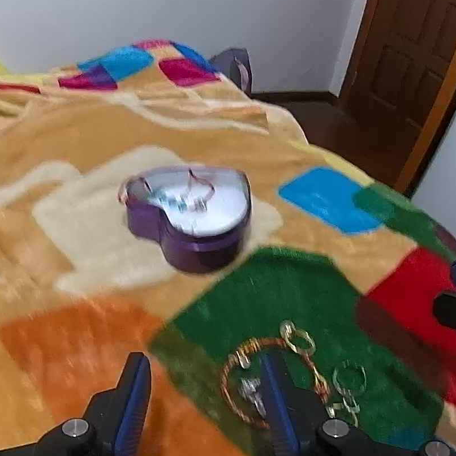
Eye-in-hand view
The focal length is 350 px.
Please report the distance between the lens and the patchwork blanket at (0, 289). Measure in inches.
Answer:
6.9 inches
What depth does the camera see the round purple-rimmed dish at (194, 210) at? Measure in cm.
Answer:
26.4 centimetres
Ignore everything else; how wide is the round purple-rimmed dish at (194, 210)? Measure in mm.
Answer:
92 millimetres
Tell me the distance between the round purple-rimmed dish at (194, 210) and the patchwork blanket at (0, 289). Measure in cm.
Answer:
15.3 centimetres
